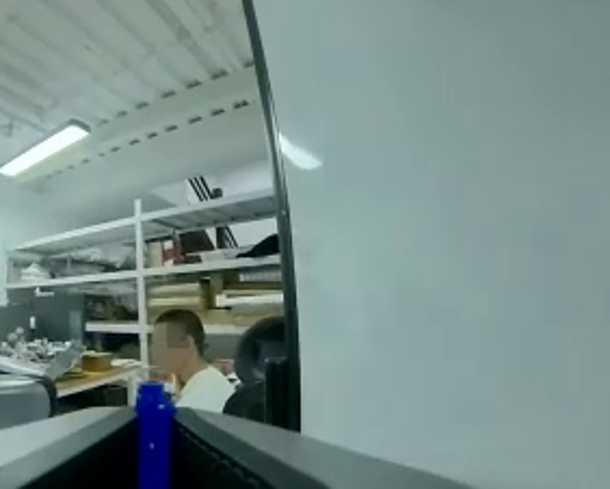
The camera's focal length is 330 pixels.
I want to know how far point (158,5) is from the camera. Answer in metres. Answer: 1.484 metres
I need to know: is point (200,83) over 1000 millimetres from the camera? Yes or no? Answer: Yes
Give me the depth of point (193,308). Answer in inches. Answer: 77.4 inches
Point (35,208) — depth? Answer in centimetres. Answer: 276.3 centimetres
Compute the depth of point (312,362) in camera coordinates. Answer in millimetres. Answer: 238 millimetres
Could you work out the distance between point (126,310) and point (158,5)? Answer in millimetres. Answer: 3475 millimetres
